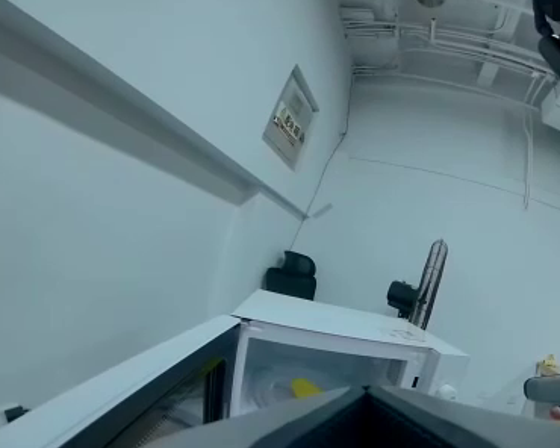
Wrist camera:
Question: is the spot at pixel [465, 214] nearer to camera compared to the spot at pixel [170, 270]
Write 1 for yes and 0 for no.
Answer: 0

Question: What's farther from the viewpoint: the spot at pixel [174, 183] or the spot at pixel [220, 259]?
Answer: The spot at pixel [220, 259].

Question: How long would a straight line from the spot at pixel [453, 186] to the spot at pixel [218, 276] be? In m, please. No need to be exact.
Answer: ~1.9 m.

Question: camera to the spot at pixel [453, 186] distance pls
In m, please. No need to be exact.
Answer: ~1.5 m.

